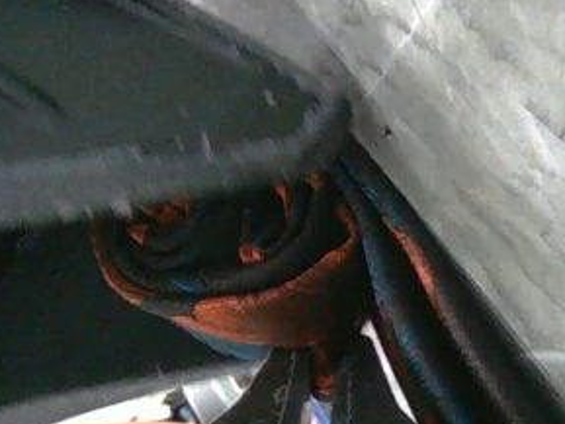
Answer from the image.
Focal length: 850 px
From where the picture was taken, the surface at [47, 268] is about 7 in away.
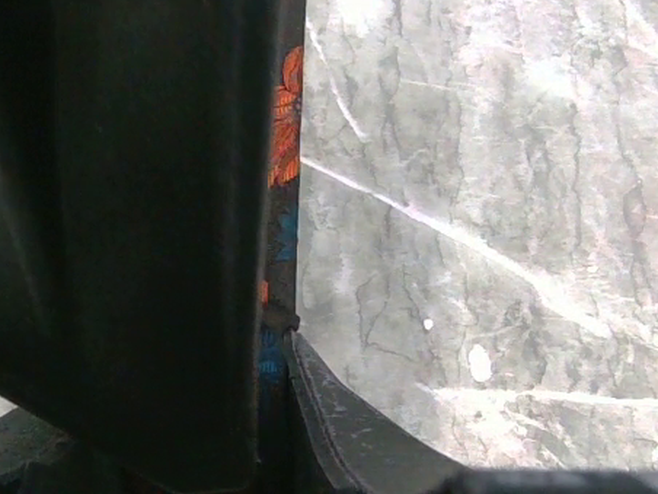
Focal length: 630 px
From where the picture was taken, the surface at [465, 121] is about 7 in away.
